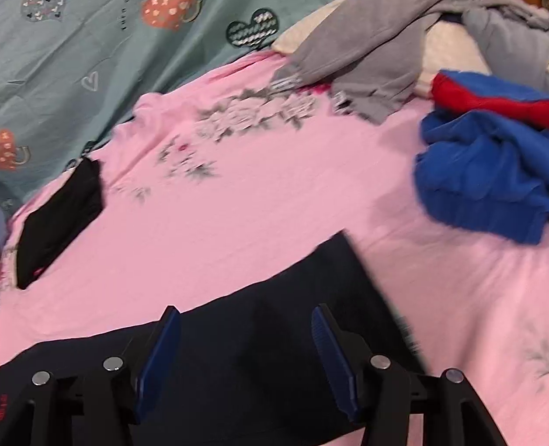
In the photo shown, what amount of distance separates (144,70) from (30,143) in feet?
1.179

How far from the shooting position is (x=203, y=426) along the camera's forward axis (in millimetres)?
144

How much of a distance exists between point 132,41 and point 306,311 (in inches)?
25.28

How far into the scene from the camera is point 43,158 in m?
0.510

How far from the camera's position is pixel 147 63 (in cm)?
48.6

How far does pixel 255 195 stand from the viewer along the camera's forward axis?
0.957 feet

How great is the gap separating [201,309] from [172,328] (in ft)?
0.413

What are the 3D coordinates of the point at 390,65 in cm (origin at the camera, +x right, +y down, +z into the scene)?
(17.8, -23.6, 32.4)

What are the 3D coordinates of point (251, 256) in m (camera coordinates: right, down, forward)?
(-0.020, 0.030, 0.239)

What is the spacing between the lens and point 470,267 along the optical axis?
0.522ft

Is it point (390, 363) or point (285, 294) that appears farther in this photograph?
point (285, 294)

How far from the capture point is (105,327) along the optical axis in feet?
0.791

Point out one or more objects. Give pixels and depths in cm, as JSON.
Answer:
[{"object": "sheet", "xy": [252, 202], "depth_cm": 28.7}, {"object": "pant legs", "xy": [274, 350], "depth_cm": 16.8}]

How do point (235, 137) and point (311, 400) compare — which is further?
point (235, 137)

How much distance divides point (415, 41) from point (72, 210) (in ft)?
2.020

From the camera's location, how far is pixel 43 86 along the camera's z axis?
1.294 ft

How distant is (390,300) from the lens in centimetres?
17.1

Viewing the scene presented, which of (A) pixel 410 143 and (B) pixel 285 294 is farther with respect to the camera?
(A) pixel 410 143
